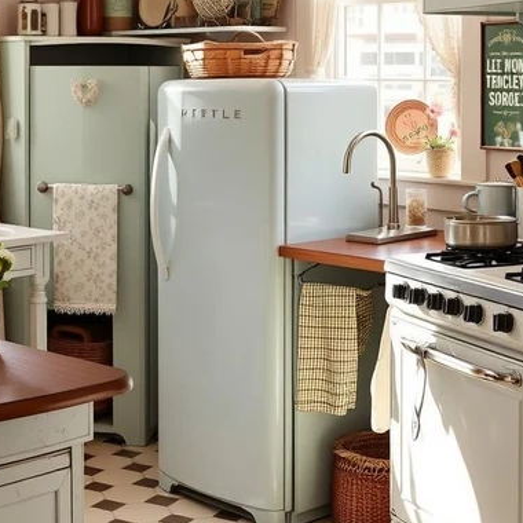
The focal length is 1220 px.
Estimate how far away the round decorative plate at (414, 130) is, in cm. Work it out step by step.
Edges: (411, 99), (411, 155)
Actual size ≈ 22.5 cm
Apparent size = 155 - 99 = 56 px
Depth = focal length × actual size / apparent size = 1220 × 22.5 / 56 = 490.2 cm
